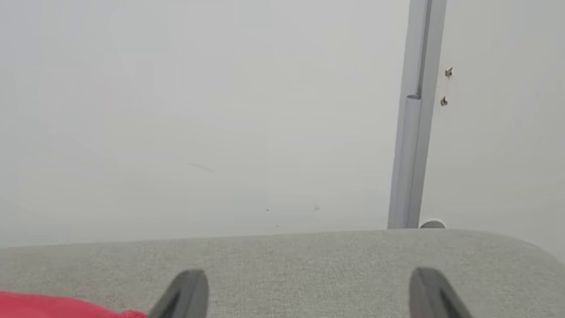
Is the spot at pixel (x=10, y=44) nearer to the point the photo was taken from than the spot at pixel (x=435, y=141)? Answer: yep
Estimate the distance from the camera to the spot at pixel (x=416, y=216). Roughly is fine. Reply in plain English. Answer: The picture puts the spot at pixel (x=416, y=216) at a depth of 73 cm.
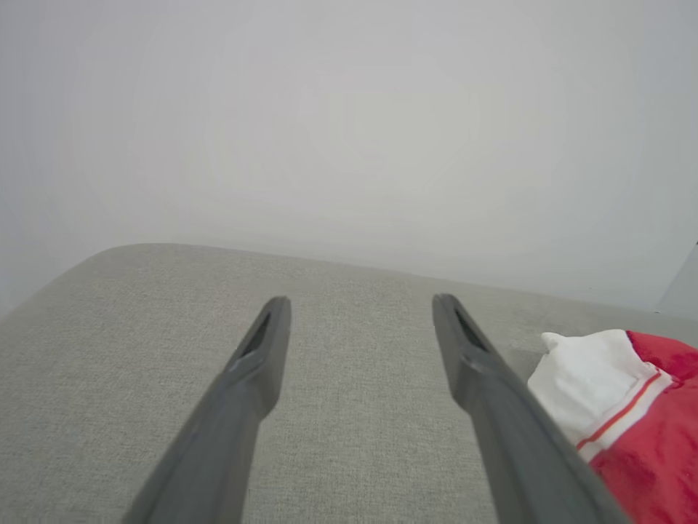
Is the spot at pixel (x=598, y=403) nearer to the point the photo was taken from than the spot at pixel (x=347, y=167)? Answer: yep
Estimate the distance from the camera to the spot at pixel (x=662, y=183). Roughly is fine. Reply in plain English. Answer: The picture puts the spot at pixel (x=662, y=183) at a depth of 63 cm.
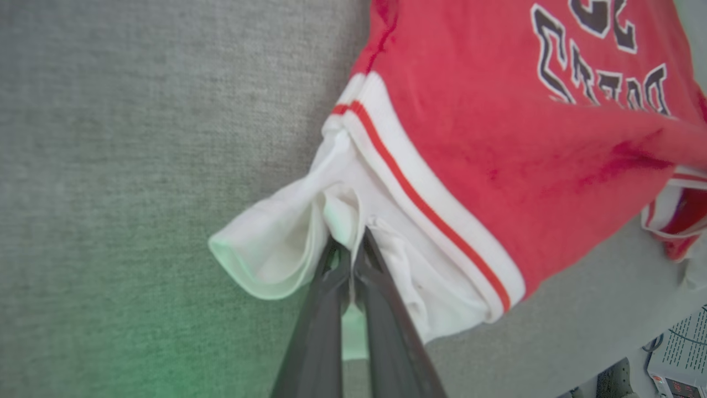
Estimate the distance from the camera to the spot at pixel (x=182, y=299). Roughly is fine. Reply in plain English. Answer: The picture puts the spot at pixel (x=182, y=299) at a depth of 8 cm.
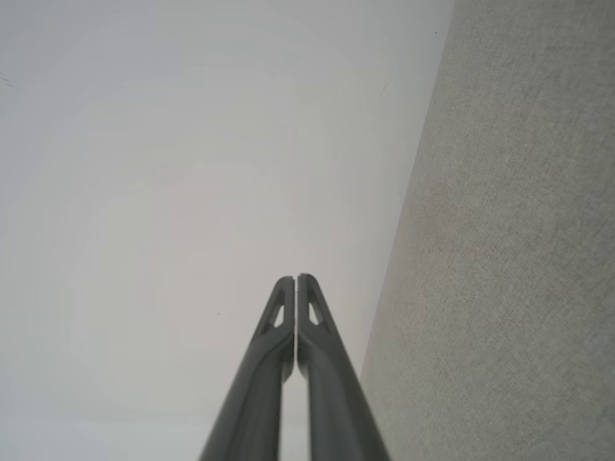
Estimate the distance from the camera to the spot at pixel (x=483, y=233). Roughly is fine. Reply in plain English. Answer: The picture puts the spot at pixel (x=483, y=233) at a depth of 24 cm.
